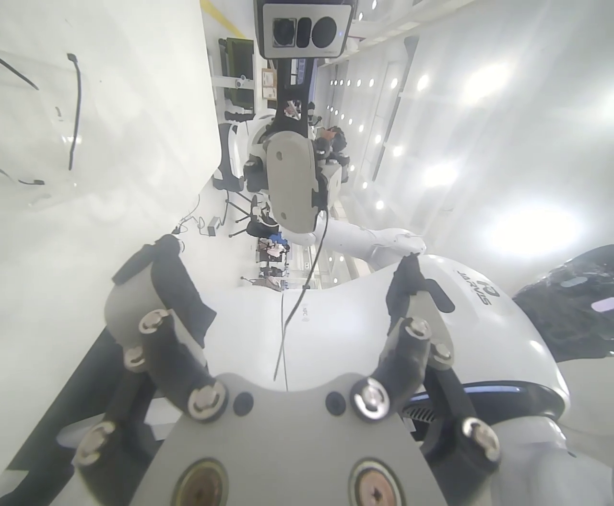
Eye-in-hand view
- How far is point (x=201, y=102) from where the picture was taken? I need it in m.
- ~0.527 metres
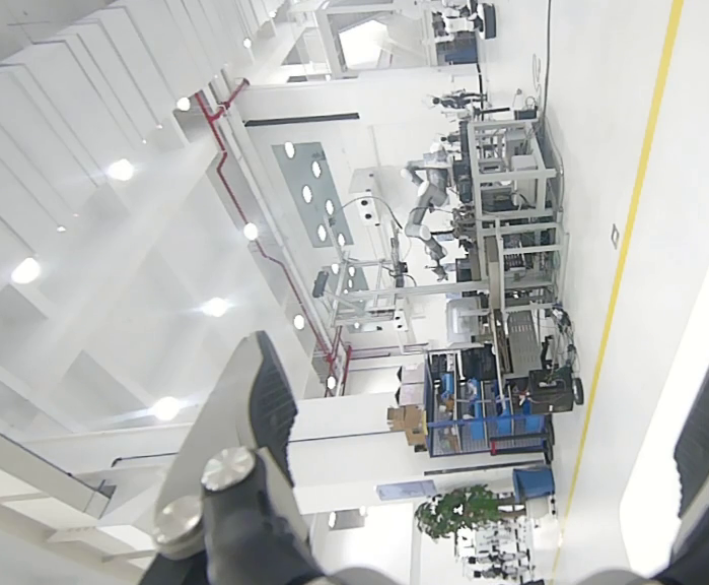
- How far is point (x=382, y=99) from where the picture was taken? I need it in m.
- ~6.221 metres
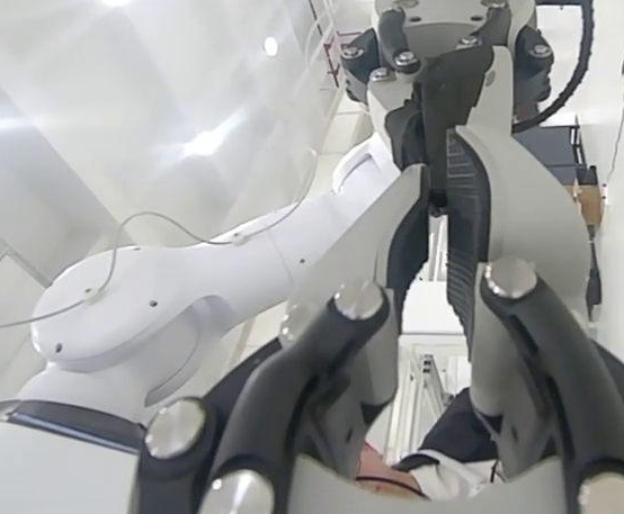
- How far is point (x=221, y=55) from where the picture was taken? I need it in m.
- ~5.641 metres
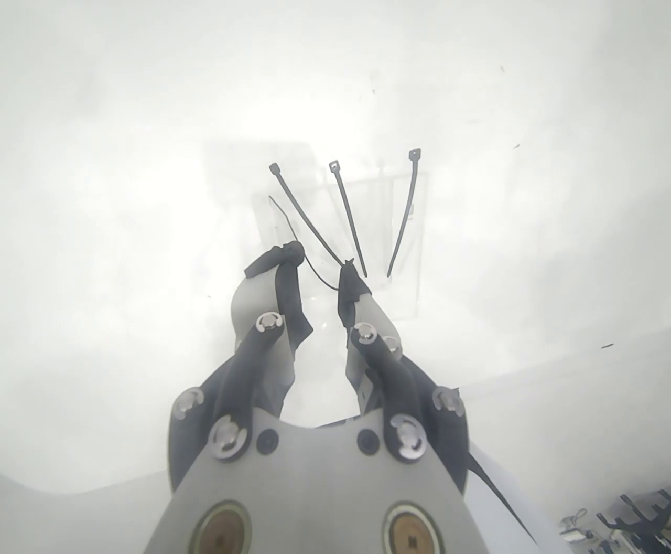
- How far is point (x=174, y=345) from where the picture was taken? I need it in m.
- ~0.208 metres
